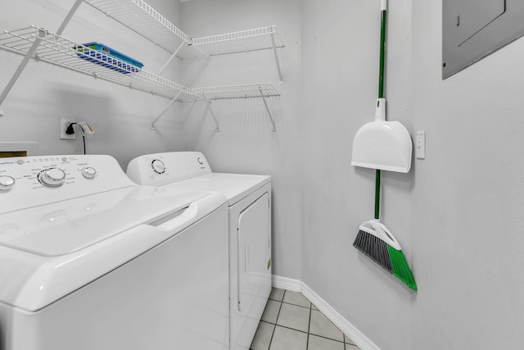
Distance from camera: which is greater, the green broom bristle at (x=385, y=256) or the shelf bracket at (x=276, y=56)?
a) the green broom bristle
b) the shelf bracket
b
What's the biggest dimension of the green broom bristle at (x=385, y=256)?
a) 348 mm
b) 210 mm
a
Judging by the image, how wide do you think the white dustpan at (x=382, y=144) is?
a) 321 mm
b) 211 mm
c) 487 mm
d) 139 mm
a
